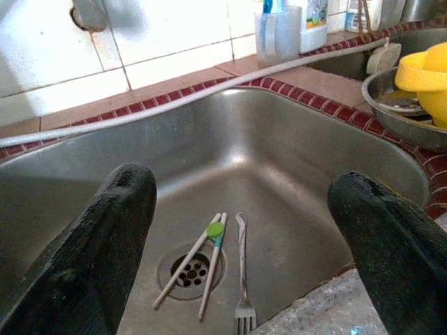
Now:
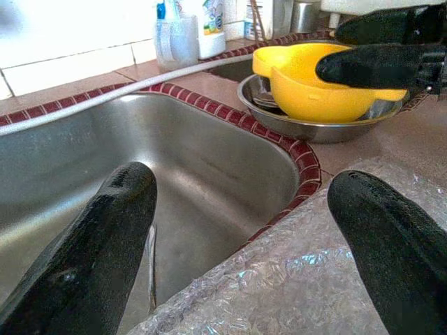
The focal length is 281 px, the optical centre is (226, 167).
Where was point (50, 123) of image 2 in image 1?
[160, 114]
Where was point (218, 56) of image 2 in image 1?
[318, 50]
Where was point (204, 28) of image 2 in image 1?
[307, 21]
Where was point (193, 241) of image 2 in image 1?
[284, 239]
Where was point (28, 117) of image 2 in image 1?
[143, 108]
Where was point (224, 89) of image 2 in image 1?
[329, 84]
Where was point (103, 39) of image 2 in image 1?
[207, 36]
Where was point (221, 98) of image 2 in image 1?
[326, 93]
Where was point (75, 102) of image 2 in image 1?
[181, 95]
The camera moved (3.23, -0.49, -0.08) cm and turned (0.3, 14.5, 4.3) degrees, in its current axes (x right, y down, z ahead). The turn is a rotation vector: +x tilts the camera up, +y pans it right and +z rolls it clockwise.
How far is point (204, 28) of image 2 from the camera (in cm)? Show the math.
In image 1: (307, 21)
Lens distortion: small
Without the rotation = (307, 21) rotated by (-0.3, -14.5, -4.3) degrees = (223, 25)
Disparity in x = 223 - 204 = 19 px
Pixels from centre = 223 - 226 = -3 px
Depth = (focal length · move right - pixels from centre · move ahead) / disparity = (281 · 3.23 - (-3) · (-0.08)) / 19 = (907.63 - 0.24) / 19 = 907.39 / 19 = 47.8 cm
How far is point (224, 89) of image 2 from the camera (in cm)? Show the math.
In image 1: (329, 84)
Lens distortion: small
Without the rotation = (329, 84) rotated by (-0.3, -14.5, -4.3) degrees = (248, 86)
Disparity in x = 248 - 224 = 24 px
Pixels from centre = 248 - 226 = 22 px
Depth = (focal length · move right - pixels from centre · move ahead) / disparity = (281 · 3.23 - 22 · (-0.08)) / 24 = (907.63 - (-1.76)) / 24 = 909.39 / 24 = 37.9 cm
